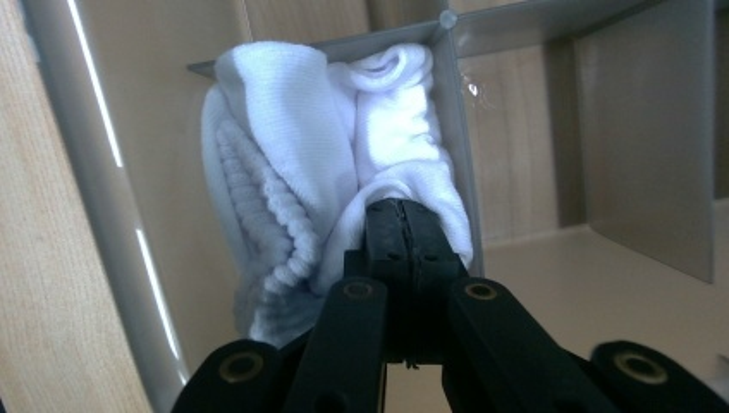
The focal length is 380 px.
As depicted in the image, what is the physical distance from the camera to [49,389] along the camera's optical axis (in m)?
0.149

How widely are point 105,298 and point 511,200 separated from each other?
6.29 inches

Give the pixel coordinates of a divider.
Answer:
(456, 129)

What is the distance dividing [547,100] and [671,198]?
5.2 centimetres

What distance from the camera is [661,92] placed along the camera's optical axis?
0.098m

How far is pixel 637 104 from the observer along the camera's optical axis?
0.108 m

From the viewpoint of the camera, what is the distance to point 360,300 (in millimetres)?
69

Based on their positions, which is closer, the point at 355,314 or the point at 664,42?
the point at 355,314

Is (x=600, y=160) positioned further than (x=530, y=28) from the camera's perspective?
Yes

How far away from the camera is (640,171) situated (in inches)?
4.39

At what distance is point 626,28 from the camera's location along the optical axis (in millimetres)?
107

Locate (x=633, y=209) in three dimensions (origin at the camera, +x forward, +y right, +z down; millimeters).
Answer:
(118, 86, 1)

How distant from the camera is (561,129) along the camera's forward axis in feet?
0.448

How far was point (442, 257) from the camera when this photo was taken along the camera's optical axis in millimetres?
79

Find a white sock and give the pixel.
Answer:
(301, 172)

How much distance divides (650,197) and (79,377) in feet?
0.705

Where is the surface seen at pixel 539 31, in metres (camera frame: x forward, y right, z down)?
(0.110, 0.052, -0.052)

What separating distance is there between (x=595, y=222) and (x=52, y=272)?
0.674 feet

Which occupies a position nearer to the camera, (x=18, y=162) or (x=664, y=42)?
(x=664, y=42)
